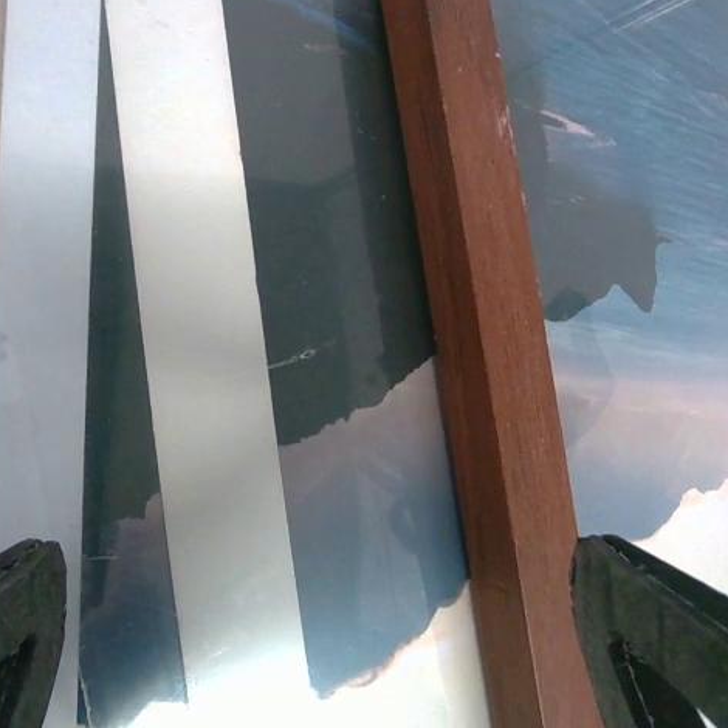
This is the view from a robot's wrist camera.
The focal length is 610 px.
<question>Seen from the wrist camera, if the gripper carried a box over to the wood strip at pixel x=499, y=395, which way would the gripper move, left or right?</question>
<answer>right</answer>
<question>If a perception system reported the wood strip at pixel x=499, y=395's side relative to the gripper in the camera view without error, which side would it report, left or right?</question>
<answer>right</answer>
